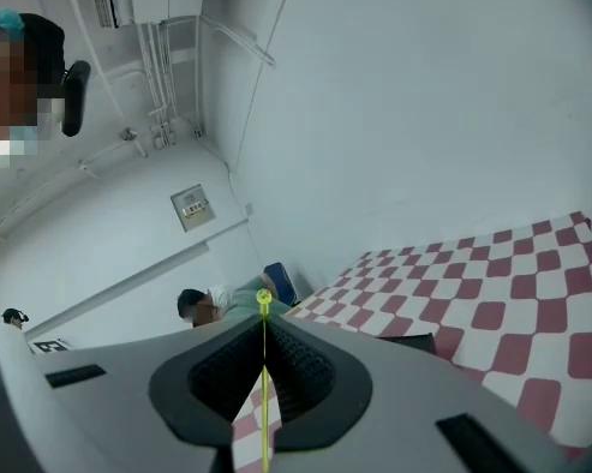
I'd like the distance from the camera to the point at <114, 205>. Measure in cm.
172.1cm

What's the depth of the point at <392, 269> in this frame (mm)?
737mm

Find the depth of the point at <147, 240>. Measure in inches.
75.0in

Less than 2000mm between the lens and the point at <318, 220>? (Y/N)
Y

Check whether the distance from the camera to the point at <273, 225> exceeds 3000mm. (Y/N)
N

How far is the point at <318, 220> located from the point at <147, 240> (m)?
2.191m

